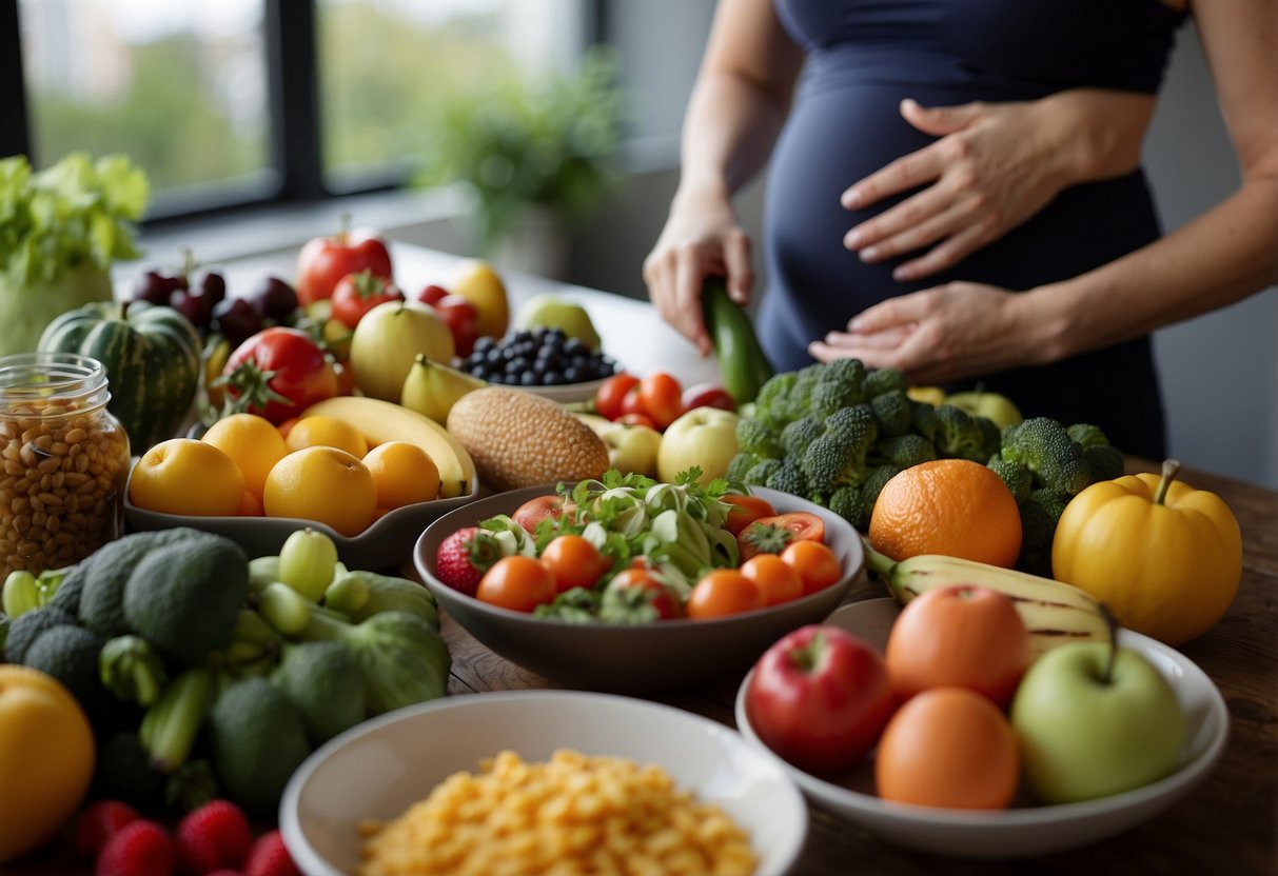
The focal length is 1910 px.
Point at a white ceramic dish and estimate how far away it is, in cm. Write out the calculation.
Position in the image: (1027, 817)
Edges: (755, 744), (1223, 752)
Size in the image = √((1223 − 755)² + (752 − 744)²) = 468 px
Real size ≈ 21.3 cm
Depth = focal length × real size ÷ size in the image = 1910 × 21.3 ÷ 468 = 86.9 cm
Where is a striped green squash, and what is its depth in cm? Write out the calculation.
Position in the image: (136, 361)
Edges: (81, 306), (187, 414)
Size in the image = √((187 − 81)² + (414 − 306)²) = 151 px
Real size ≈ 10.5 cm
Depth = focal length × real size ÷ size in the image = 1910 × 10.5 ÷ 151 = 132.8 cm
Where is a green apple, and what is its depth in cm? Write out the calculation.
Position in the image: (1096, 723)
Edges: (1013, 727), (1185, 718)
Size in the image = √((1185 − 1013)² + (727 − 718)²) = 172 px
Real size ≈ 8.0 cm
Depth = focal length × real size ÷ size in the image = 1910 × 8.0 ÷ 172 = 88.8 cm
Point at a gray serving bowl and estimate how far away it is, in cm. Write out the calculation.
Position in the image: (631, 642)
Edges: (439, 604), (827, 616)
Size in the image = √((827 − 439)² + (616 − 604)²) = 388 px
Real size ≈ 20.2 cm
Depth = focal length × real size ÷ size in the image = 1910 × 20.2 ÷ 388 = 99.4 cm
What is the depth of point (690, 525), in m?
1.04
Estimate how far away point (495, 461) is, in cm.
125.8
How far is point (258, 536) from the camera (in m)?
1.12
